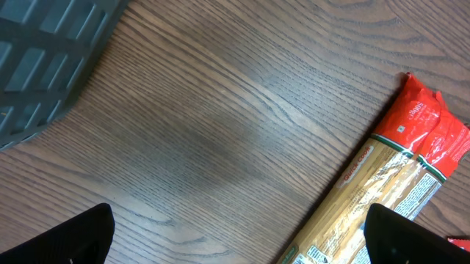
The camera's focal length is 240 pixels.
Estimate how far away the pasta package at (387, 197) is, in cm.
22.9
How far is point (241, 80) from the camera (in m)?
0.227
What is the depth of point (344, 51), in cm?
22.8
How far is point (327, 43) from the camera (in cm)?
22.6
